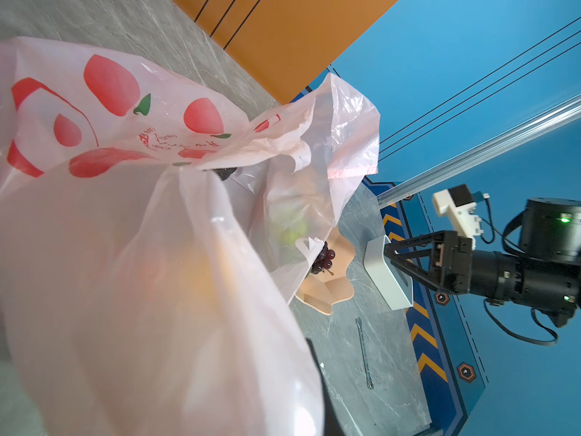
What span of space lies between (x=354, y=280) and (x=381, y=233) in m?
0.34

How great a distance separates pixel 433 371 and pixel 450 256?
63.2cm

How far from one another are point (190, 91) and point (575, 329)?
3.126 feet

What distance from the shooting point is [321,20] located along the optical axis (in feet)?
1.75

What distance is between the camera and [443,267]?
0.29 metres

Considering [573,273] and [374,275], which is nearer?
[573,273]

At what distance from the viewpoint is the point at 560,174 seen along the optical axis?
2.242ft

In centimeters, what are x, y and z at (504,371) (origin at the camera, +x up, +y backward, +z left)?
(-38.1, -63.1, -57.1)

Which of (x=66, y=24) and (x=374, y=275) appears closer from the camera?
(x=66, y=24)

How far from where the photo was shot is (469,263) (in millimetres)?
294

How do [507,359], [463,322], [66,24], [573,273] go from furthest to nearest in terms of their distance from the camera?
[463,322] → [507,359] → [66,24] → [573,273]

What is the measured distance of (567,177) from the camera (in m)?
0.67

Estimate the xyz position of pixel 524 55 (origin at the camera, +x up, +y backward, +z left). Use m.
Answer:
(0.396, -0.604, -0.611)

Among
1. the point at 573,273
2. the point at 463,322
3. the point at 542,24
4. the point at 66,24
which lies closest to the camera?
the point at 573,273

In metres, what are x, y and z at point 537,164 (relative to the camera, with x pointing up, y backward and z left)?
(0.156, -0.729, -0.777)

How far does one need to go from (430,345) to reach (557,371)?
0.28 m

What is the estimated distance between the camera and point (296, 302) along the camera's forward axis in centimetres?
43.9

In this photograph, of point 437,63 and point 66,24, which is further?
point 437,63

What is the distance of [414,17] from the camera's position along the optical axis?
0.54 metres

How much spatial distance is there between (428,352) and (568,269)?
0.61 m

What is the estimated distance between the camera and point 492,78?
65.1 cm

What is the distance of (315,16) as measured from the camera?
0.53m

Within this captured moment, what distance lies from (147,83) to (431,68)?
68.6 centimetres
